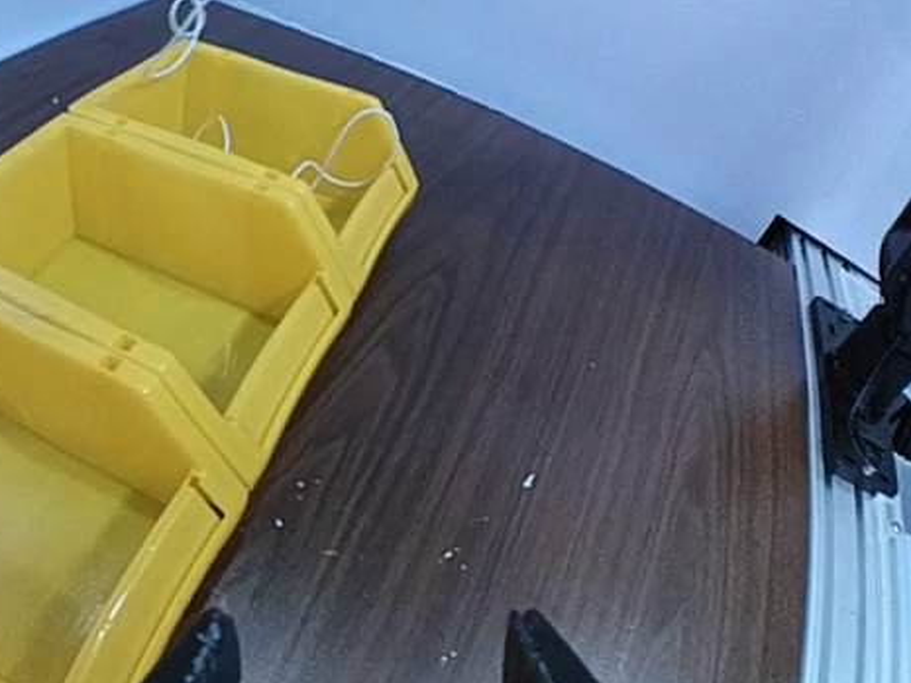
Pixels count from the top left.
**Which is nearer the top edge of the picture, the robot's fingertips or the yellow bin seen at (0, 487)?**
The yellow bin seen at (0, 487).

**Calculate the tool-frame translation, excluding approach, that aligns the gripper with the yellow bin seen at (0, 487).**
Left by 15.7 centimeters, down by 8.7 centimeters.

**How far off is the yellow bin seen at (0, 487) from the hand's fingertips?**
22.0 centimeters.

